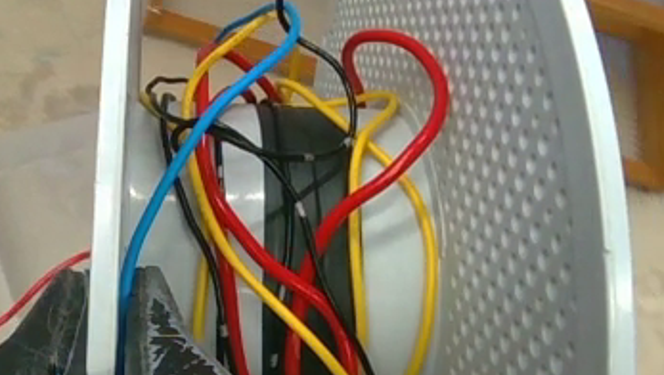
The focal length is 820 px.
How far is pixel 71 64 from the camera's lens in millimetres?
657

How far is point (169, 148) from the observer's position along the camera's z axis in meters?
0.15

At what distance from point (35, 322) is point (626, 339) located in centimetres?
7.5

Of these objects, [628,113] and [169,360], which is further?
[628,113]

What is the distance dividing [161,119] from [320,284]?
0.04m

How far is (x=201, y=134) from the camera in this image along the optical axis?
156 millimetres

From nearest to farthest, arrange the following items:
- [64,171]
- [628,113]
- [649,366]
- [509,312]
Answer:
[509,312], [64,171], [649,366], [628,113]

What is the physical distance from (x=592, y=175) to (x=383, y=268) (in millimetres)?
55

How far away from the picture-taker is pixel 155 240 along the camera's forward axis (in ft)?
0.49

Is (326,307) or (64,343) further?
(326,307)

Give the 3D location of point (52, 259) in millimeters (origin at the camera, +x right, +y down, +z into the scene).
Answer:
(-204, 53, 577)

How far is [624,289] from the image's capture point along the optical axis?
0.364 feet

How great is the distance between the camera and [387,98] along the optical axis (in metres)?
0.18

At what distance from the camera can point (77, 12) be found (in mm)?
681

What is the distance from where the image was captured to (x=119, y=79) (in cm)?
10.7

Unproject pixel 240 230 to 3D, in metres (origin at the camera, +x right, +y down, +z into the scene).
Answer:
(-0.018, 0.008, 0.153)

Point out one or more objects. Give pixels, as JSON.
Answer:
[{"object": "wrapped cables", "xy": [293, 330]}]

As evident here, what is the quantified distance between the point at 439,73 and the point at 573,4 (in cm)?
4.0
